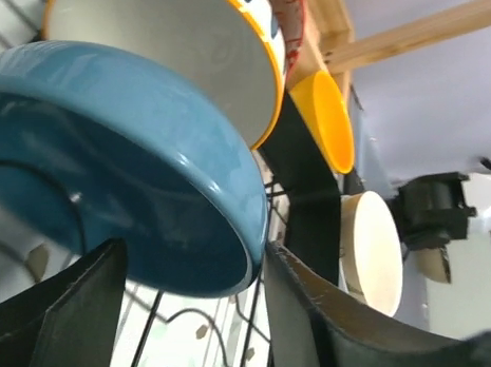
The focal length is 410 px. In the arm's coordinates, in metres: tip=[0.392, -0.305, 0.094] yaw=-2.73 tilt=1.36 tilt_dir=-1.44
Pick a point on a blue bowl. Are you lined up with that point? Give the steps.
Blue bowl: at (94, 142)
Where the gripper would land, going straight down: (53, 271)
Gap right in the image ~ -0.019 m (measured parallel to the ground, though from here the point appears right of the landing spot)
Gap up in the image ~ 0.047 m
Image right, in the arm's axes = (cos(yaw), sin(yaw)) = (cos(-2.73), sin(-2.73)) = (-0.916, -0.400)
Image up, in the arm's axes = (-sin(yaw), cos(yaw)) = (0.400, -0.916)
Move = gap right * image right + gap up * image up = -0.019 * (-0.916, -0.400) + 0.047 * (0.400, -0.916) = (0.036, -0.035) m
Target = tip + move = (0.392, -0.305) + (0.036, -0.035) = (0.428, -0.340) m
Distance to move = sqrt(0.036**2 + (-0.035)**2) = 0.050 m
Lined up (within 0.02 m)? 0.050 >= 0.02, so no
